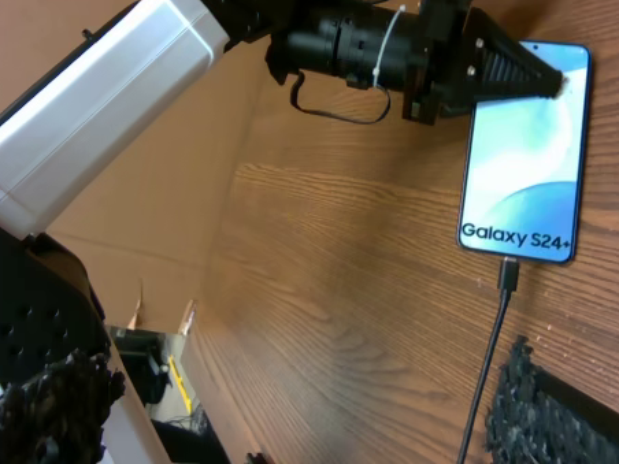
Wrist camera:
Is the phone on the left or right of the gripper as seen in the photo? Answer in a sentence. For the phone, it's right.
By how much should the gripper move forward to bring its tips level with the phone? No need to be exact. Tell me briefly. 225 millimetres ahead.
